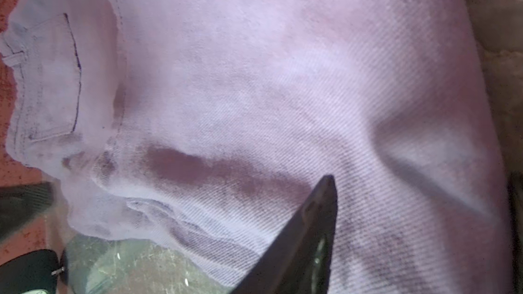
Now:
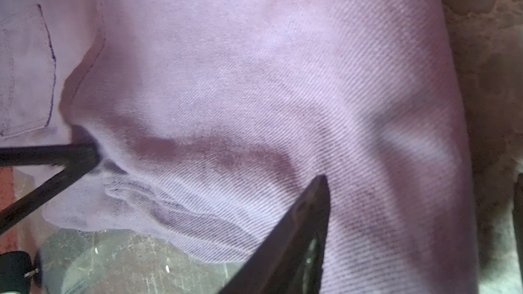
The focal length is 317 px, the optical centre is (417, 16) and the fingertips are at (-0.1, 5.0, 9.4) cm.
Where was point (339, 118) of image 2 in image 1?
[365, 154]
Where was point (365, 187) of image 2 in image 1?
[393, 230]
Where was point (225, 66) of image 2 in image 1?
[245, 90]
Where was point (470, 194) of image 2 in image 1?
[503, 246]
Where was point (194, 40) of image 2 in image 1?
[214, 62]
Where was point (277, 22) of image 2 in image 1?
[298, 55]
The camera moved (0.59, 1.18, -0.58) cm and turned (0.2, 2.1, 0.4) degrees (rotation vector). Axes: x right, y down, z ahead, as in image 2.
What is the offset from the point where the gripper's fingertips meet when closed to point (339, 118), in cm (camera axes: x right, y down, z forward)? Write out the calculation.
Match in image 1: (365, 154)
Lens distortion: small
Corrected for the turn = (365, 154) rotated by (-0.2, -2.1, -0.4) degrees = (354, 157)
Shift in y = 157 - 118 = 39 px
Pixels from centre = 157 - 16 = 141 px
Depth = (focal length * move down - pixels from centre * move ahead) / shift = (317 * 1.18 - 141 * (-0.58)) / 39 = (374.06 - (-81.78)) / 39 = 455.84 / 39 = 11.7 cm
Right of the camera: about -2.9 cm
Down from the camera: about 3.5 cm
From the fingertips = (right, down, depth) - fingertips = (-2.9, 3.5, 11.7) - (-0.1, 5.0, 9.4) = (-2.8, -1.5, 2.3) cm
Between the fingers? no
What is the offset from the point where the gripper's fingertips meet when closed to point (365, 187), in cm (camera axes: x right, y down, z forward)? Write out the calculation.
Match in image 1: (393, 230)
Lens distortion: small
Corrected for the turn = (393, 230) rotated by (-0.2, -2.1, -0.4) degrees = (383, 233)
Shift in y = 233 - 187 = 46 px
Pixels from centre = 233 - 16 = 217 px
Depth = (focal length * move down - pixels from centre * move ahead) / shift = (317 * 1.18 - 217 * (-0.58)) / 46 = (374.06 - (-125.86)) / 46 = 499.92 / 46 = 10.9 cm
Right of the camera: about -1.8 cm
Down from the camera: about 5.5 cm
From the fingertips = (right, down, depth) - fingertips = (-1.8, 5.5, 10.9) - (-0.1, 5.0, 9.4) = (-1.7, 0.5, 1.5) cm
Between the fingers? maybe
